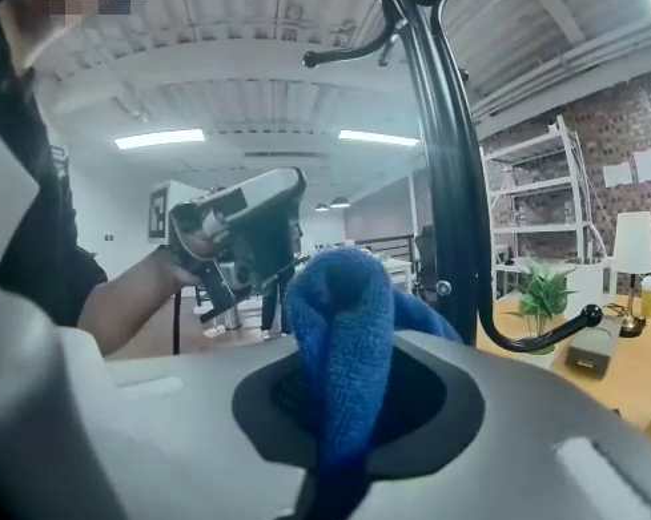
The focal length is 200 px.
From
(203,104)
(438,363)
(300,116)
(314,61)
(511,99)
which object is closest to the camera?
(438,363)

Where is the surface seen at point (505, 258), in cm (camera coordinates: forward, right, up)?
(196.0, 225.7, -6.8)

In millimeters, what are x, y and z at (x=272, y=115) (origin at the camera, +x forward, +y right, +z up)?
(2399, -830, 1983)

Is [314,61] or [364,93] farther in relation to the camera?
[364,93]

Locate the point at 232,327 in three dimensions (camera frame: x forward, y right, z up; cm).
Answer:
(267.3, -125.7, -92.3)

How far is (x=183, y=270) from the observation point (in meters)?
0.187

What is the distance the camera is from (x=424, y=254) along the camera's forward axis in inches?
93.01

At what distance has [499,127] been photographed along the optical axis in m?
1.574

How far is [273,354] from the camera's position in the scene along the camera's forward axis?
78 millimetres

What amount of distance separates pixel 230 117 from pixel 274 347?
130.70 inches

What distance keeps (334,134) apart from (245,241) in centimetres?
354.2

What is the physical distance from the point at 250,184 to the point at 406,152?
4.097m

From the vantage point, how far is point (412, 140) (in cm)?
216.1

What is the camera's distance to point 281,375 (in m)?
0.074

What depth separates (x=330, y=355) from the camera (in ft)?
0.242

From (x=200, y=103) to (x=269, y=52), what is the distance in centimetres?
131.3

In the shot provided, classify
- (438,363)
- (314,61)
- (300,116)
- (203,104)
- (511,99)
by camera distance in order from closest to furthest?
1. (438,363)
2. (314,61)
3. (511,99)
4. (203,104)
5. (300,116)

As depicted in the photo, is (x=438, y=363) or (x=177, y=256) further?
(x=177, y=256)

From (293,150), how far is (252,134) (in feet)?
2.827

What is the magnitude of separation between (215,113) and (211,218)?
3.146 metres

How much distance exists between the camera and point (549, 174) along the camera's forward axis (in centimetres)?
119.2

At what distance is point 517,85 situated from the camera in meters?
0.966

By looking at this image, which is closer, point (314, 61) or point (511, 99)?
point (314, 61)
